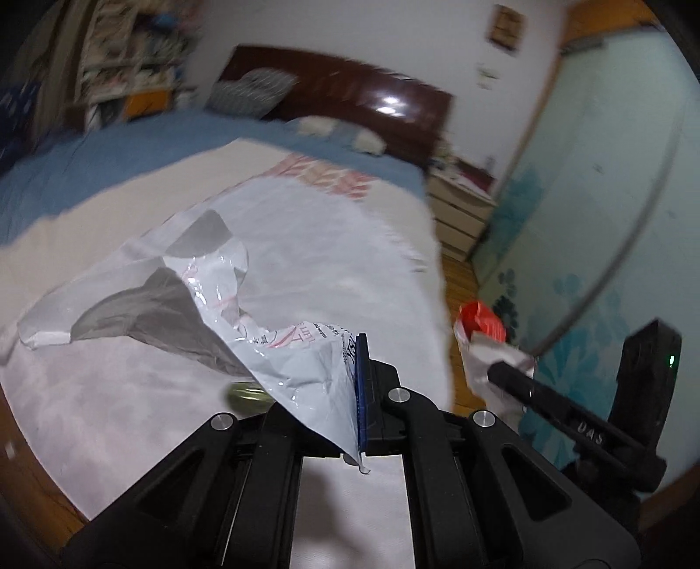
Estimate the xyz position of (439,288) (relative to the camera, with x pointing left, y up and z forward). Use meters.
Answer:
(-0.199, -0.017, 0.573)

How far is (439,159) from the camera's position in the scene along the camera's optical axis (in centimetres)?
163.5

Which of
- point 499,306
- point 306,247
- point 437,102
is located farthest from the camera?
point 437,102

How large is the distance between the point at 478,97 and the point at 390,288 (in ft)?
6.121

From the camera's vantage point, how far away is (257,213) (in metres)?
0.567

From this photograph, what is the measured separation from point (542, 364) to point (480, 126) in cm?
164.2

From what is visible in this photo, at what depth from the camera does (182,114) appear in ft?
4.008

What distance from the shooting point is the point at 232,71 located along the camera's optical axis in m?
1.513

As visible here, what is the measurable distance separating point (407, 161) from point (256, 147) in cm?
107.8

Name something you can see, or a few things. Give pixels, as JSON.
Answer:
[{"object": "crumpled white plastic wrapper", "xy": [197, 301]}, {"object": "blue cover", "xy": [109, 158]}]

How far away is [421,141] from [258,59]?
1.426 m

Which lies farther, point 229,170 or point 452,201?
point 452,201

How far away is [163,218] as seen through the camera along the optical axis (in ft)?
1.453

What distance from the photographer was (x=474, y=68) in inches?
52.07

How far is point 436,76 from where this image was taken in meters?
1.425

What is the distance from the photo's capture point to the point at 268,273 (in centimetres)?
42.5

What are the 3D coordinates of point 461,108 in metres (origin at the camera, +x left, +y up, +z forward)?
(-0.800, 1.233, 1.521)

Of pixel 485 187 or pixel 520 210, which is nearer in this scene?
pixel 520 210
